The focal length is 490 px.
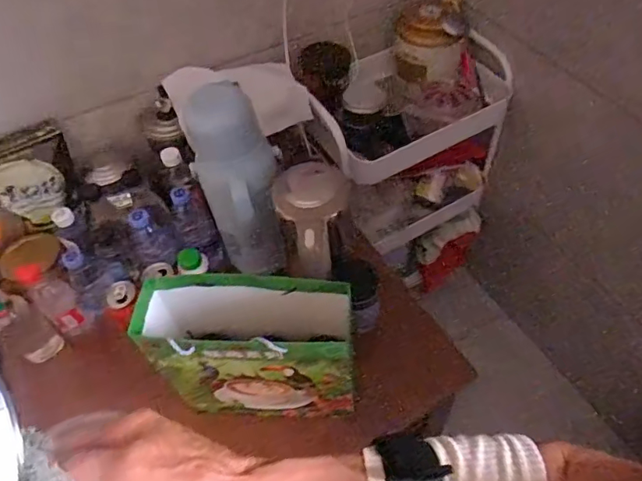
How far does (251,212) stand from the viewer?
2.518 feet

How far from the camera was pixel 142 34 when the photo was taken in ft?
3.225

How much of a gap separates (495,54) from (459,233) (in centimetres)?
46.6

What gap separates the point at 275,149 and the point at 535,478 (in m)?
0.609

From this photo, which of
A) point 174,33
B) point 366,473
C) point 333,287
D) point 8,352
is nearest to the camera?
point 366,473

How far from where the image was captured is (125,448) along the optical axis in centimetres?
24.9

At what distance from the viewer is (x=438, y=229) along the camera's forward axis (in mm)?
1336

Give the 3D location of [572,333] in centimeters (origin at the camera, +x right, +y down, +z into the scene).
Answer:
(43.7, 16.2, 83.0)

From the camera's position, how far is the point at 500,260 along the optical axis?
3.986ft

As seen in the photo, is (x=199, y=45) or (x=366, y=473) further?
(x=199, y=45)

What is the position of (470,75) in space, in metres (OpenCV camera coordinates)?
(0.305, -0.337, 0.987)

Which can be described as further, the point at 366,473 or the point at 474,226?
the point at 474,226

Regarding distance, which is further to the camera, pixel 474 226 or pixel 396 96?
pixel 474 226

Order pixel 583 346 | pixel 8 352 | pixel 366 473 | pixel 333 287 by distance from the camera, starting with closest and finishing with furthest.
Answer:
pixel 366 473
pixel 333 287
pixel 583 346
pixel 8 352

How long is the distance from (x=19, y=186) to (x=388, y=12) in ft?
2.508

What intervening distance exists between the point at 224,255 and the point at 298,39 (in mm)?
445

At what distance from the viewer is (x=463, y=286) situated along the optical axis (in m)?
1.331

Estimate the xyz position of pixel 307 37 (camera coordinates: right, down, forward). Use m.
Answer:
(-0.025, -0.393, 0.955)

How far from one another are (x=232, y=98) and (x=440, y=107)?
473mm

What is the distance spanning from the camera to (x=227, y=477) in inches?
10.06

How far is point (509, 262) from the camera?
119.1cm

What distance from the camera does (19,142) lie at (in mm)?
886

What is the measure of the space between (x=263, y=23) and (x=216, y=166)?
38.6 centimetres
